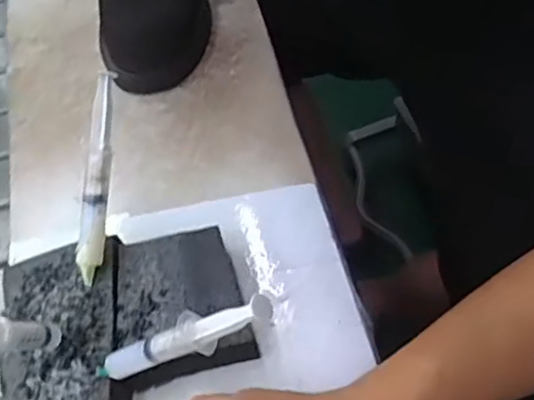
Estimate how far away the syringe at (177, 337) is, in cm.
36.3
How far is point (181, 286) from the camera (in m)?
0.43
